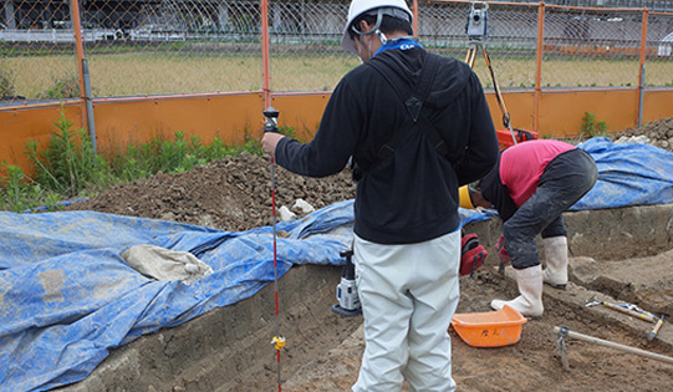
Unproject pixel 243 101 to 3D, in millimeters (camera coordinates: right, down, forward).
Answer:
(-1156, -1173, 7485)

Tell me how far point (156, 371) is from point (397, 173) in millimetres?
1918

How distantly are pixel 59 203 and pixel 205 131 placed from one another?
2295mm

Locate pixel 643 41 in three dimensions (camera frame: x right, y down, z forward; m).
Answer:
(5.26, -2.64, 10.20)

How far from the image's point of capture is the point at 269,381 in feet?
12.7

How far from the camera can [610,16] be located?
34.2 ft

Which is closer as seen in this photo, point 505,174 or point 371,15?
point 371,15

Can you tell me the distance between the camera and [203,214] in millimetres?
5572

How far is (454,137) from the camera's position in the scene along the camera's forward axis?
2.43m

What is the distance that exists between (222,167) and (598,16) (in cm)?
744

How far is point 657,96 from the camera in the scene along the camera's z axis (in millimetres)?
10714

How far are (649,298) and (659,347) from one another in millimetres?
1092

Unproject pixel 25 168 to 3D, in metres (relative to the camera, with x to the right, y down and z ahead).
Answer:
(-3.11, -0.27, 6.08)

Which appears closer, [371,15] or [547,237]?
[371,15]

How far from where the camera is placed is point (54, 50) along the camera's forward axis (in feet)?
20.8

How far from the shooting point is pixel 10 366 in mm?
2939

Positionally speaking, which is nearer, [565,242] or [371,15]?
[371,15]

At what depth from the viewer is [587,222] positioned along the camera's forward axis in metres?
6.40

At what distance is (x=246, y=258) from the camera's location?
413 cm

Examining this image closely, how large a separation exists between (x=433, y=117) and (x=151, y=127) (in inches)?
204

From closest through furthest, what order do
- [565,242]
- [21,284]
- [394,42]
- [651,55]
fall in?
[394,42]
[21,284]
[565,242]
[651,55]

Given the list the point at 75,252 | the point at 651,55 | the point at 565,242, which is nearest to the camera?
the point at 75,252

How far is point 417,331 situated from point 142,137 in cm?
513
